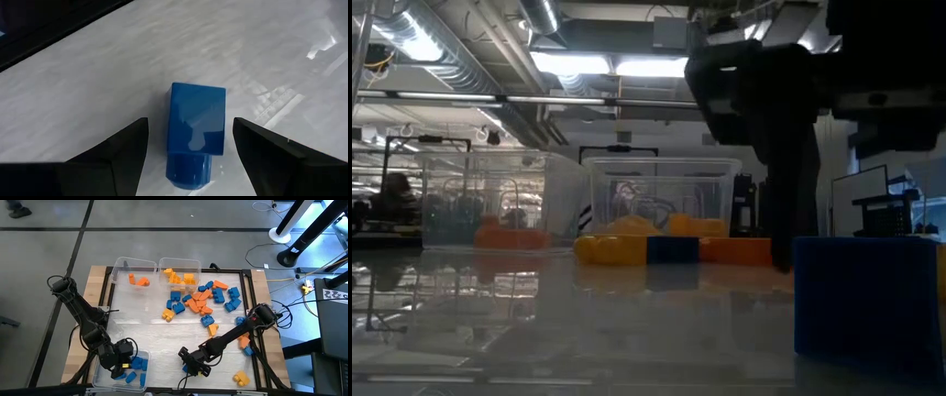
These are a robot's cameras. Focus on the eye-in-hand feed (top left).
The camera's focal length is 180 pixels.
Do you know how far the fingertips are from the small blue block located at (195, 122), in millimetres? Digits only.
14
